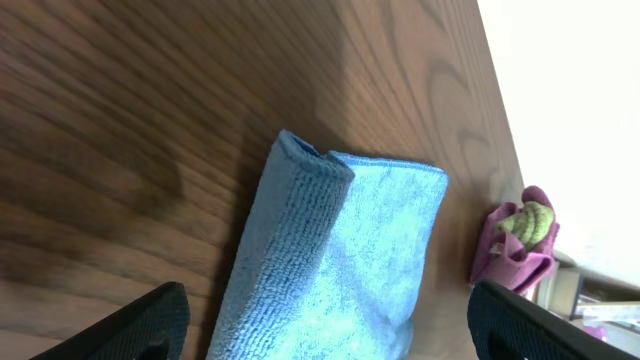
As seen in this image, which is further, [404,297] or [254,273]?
[404,297]

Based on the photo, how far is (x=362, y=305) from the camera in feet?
0.76

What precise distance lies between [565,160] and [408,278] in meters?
0.45

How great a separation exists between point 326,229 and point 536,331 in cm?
8.0

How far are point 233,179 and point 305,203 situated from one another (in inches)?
1.56

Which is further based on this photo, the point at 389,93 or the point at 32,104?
the point at 389,93

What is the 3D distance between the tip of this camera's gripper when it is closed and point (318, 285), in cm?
9.8

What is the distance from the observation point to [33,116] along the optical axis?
9.1 centimetres

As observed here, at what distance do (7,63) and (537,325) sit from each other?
0.468 ft

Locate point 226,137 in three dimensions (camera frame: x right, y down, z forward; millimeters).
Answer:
(-41, -18, 138)

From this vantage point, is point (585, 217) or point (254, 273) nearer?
point (254, 273)

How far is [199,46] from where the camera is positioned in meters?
0.12

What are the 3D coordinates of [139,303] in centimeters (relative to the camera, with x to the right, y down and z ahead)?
(-4.5, 3.0, 7.9)

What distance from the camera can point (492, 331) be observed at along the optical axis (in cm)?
7.7

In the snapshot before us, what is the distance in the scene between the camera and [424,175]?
268 millimetres

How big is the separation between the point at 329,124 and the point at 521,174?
1.841 feet

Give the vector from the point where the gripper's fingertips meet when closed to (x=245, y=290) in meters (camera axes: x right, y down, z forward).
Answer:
(-0.030, 0.011, 0.037)

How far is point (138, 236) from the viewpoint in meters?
0.12

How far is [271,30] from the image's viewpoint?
5.70 inches

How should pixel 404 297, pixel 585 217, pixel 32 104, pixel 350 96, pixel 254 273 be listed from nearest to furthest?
1. pixel 32 104
2. pixel 254 273
3. pixel 350 96
4. pixel 404 297
5. pixel 585 217

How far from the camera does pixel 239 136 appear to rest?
0.469 feet

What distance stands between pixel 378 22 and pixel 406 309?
23.7cm

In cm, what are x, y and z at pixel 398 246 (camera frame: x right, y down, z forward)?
(6.2, 5.4, 26.3)

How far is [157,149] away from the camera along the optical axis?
0.12m

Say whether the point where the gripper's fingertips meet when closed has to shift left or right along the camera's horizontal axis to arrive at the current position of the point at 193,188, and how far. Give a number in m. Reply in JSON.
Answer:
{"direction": "left", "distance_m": 0.051}

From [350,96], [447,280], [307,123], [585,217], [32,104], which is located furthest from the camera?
[585,217]

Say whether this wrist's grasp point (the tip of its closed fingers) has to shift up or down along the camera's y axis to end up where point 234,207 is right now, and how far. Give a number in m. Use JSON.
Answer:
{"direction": "up", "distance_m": 0.021}
